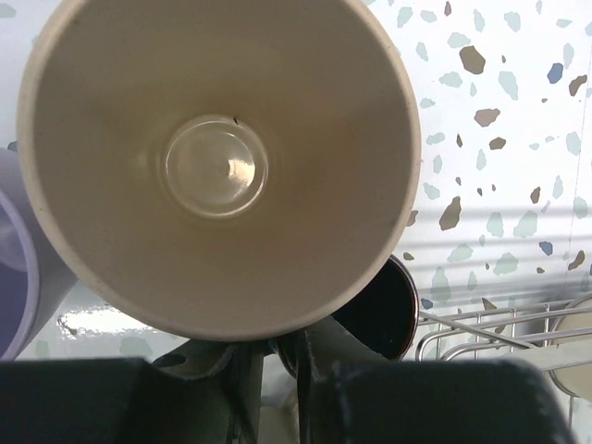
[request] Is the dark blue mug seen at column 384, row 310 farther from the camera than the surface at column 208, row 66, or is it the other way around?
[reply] dark blue mug seen at column 384, row 310
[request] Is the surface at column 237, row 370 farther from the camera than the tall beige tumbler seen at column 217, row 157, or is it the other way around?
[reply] tall beige tumbler seen at column 217, row 157
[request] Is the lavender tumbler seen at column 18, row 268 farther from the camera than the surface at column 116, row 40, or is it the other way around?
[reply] lavender tumbler seen at column 18, row 268
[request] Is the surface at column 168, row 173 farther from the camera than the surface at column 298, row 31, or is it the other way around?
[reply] surface at column 168, row 173
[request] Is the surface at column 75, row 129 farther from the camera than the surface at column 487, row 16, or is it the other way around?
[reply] surface at column 487, row 16
